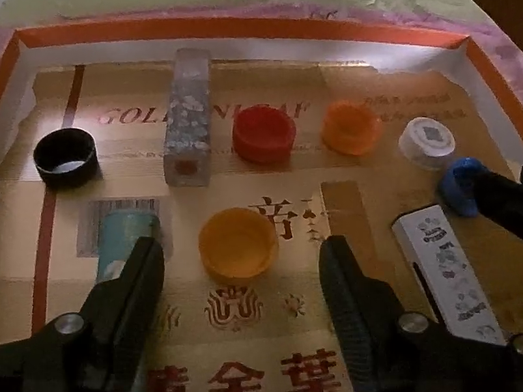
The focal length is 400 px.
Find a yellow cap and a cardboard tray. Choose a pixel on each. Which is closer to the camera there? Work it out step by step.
Yellow cap: at (238, 242), depth: about 15.3 cm
Cardboard tray: at (21, 90), depth: about 20.2 cm
Depths: 15.3 < 20.2
Closer: yellow cap
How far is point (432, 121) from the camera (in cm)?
20.1
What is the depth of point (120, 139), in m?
0.192
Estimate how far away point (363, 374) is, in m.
0.072
